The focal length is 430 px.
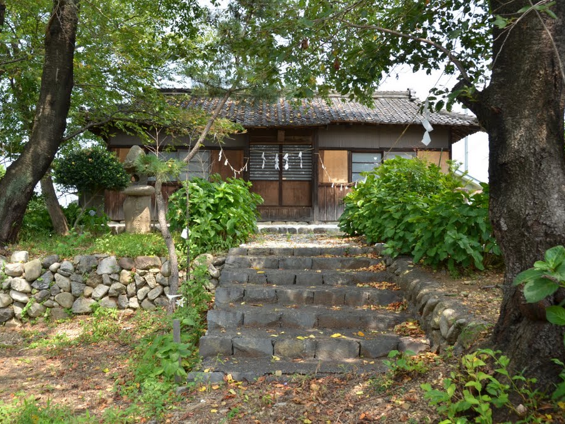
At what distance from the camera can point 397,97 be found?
46.0ft

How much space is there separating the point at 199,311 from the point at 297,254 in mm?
1984

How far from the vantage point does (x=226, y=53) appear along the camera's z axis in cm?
575

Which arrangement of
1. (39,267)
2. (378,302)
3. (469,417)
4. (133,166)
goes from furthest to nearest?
(133,166) → (39,267) → (378,302) → (469,417)

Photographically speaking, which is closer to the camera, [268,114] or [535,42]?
[535,42]

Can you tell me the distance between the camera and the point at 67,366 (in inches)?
182

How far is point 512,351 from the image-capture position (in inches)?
105

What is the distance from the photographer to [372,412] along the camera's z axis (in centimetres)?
306

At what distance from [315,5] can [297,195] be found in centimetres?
846

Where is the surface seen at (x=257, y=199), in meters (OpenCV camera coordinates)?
(-0.44, -0.22, 7.69)

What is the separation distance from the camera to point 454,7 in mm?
4332

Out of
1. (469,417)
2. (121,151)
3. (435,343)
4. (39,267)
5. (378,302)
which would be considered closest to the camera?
(469,417)

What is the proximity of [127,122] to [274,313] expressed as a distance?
19.3 feet

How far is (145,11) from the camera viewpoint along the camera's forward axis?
28.9ft

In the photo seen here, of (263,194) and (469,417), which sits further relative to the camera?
(263,194)

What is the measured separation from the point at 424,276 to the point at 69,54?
20.5 feet

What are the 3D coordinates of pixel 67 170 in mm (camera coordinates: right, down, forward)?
(-3846, -743, 7800)

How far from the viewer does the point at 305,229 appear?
9.55 m

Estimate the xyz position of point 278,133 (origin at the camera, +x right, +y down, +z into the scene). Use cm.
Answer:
(-11, -215, 1188)

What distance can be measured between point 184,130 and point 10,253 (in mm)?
3291

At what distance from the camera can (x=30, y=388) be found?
4.09 m

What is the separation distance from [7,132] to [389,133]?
9058 millimetres

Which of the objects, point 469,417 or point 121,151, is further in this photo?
point 121,151
